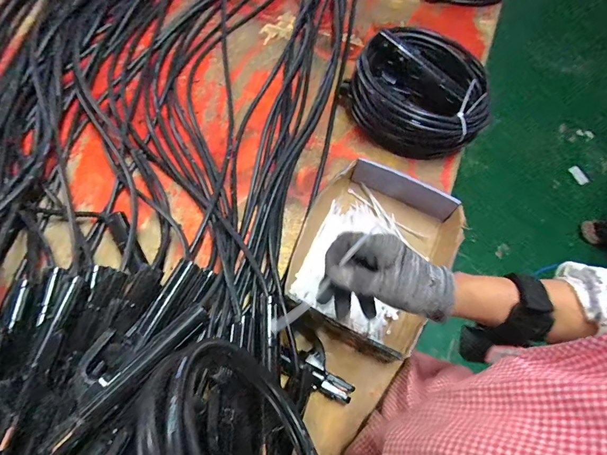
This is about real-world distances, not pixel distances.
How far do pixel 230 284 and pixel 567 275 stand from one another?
1.195 ft

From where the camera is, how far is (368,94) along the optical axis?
574mm

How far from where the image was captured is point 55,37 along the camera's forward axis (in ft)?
2.100

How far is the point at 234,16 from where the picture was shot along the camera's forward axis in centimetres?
73.4

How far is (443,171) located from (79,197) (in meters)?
0.595

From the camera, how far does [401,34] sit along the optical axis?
0.608 metres

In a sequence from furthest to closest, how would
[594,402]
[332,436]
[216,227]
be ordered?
1. [216,227]
2. [332,436]
3. [594,402]

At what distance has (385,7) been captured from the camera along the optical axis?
74.6cm

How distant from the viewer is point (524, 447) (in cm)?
20.1

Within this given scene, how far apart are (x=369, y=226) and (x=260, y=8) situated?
1.733ft

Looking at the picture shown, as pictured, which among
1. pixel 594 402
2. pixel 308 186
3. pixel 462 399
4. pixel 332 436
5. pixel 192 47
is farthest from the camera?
pixel 192 47

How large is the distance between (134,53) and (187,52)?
3.89 inches

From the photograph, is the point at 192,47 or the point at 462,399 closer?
the point at 462,399

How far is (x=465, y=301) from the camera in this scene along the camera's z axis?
1.035 feet

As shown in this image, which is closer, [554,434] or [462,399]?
[554,434]

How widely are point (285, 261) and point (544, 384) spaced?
0.371m

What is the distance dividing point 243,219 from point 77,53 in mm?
437

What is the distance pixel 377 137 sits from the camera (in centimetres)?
61.8

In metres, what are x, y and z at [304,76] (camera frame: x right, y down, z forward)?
(0.001, -0.279, 0.669)

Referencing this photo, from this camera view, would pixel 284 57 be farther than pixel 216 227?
Yes

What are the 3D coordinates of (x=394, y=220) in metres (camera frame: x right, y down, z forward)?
(0.144, -0.011, 0.570)

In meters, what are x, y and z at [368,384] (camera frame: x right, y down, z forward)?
(0.086, 0.209, 0.482)

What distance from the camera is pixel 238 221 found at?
553 millimetres
